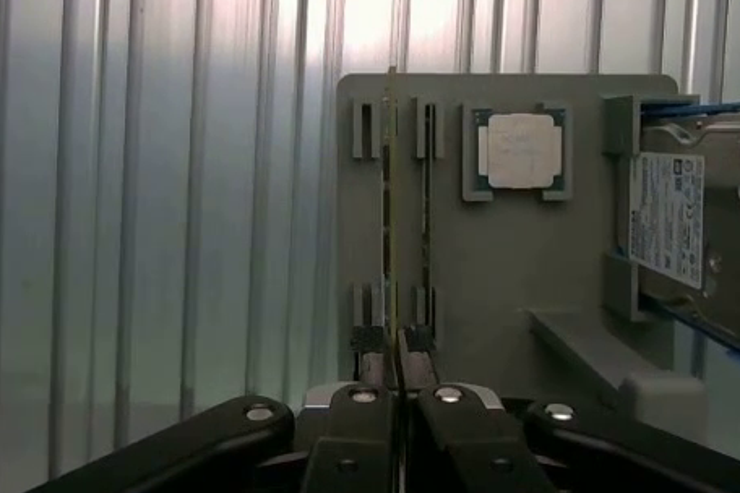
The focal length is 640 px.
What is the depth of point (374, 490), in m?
0.078
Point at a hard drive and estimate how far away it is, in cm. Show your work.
Location: (732, 248)
Endpoints: (732, 112), (732, 346)
Size in the image = 346 - 112 = 234 px
Actual size ≈ 10.0 cm
Distance from the camera = focal length · actual size / size in the image = 640 · 10.0 / 234 = 27.4 cm
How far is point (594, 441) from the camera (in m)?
0.094
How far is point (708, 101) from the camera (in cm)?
39.4
